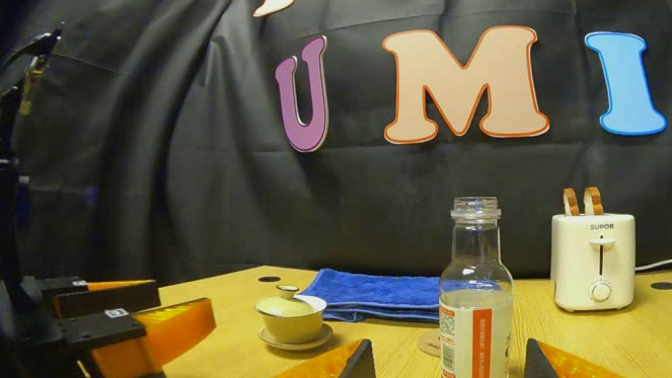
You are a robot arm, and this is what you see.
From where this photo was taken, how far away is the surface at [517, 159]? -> I'd estimate 59.9 cm.
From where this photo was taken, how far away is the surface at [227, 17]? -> I'd estimate 109.0 cm.
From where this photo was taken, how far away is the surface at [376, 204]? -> I'd estimate 77.0 cm.
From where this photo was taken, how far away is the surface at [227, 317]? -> I'd estimate 49.5 cm.
